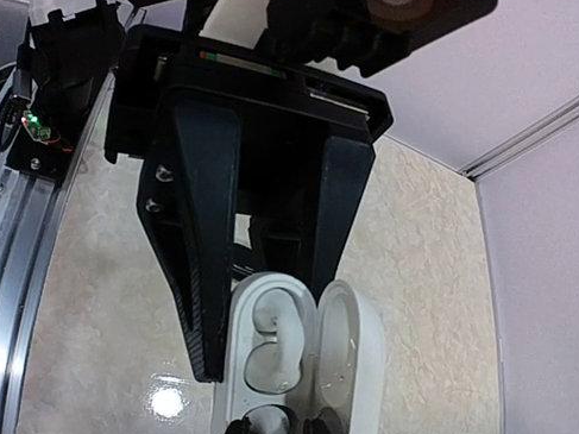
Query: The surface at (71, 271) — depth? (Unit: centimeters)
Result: Somewhere near 35.6 cm.
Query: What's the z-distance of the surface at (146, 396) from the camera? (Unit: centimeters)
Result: It's 34.6 cm away.
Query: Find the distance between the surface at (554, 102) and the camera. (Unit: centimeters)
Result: Approximately 65.0 cm.
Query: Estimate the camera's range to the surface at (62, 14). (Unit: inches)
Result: It's 11.0 in away.
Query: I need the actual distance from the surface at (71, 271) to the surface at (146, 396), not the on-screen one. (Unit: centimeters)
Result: Somewhere around 14.2 cm.
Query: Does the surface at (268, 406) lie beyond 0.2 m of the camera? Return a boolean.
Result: False
